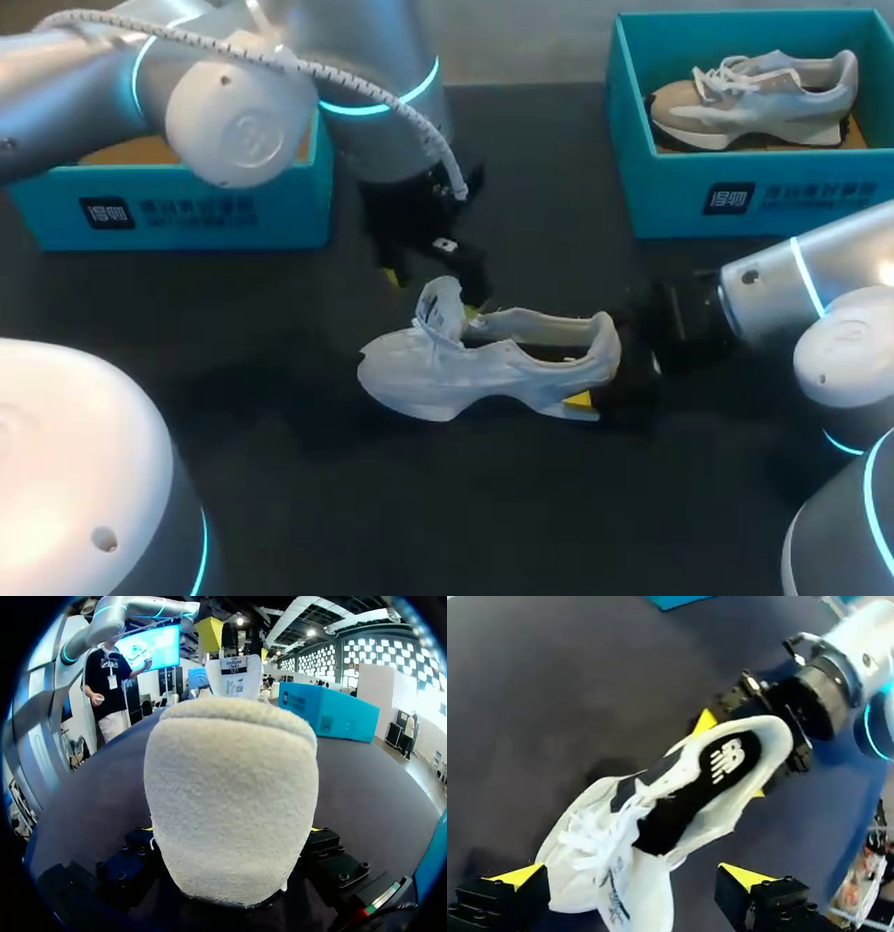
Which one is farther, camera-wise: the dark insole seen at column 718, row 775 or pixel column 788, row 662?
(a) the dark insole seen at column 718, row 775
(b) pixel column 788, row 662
(b)

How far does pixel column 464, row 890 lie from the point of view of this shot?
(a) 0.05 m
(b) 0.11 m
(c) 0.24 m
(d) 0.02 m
(a)

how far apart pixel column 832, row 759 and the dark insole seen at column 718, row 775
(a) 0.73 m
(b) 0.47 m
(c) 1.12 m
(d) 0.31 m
(d)

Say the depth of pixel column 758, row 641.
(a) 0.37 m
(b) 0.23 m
(a)

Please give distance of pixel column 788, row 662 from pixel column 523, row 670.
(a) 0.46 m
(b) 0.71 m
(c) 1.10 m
(a)

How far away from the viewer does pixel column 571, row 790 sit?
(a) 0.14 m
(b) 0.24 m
(b)

